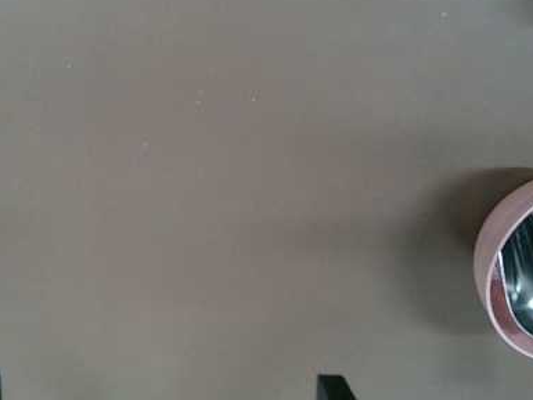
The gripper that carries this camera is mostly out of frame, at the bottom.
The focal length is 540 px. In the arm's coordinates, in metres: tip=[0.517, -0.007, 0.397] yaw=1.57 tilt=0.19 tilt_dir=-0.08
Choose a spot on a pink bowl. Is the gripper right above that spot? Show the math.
Pink bowl: at (501, 230)
Spot straight below the gripper: (189, 132)
Gap right in the image ≈ 0.285 m
Gap up in the image ≈ -0.078 m
Image right, in the arm's axes = (cos(yaw), sin(yaw)) = (cos(1.57), sin(1.57)) = (0.001, 1.000)
Image up, in the arm's axes = (-sin(yaw), cos(yaw)) = (-1.000, 0.001)
Move = gap right · image right + gap up · image up = 0.285 · (0.001, 1.000) + (-0.078) · (-1.000, 0.001) = (0.078, 0.285) m
Goal = tip + move = (0.517, -0.007) + (0.078, 0.285) = (0.595, 0.278) m
Distance to move = √(0.078² + 0.285²) = 0.295 m
Lined up (within 0.02 m)? 0.295 ≥ 0.02, so no
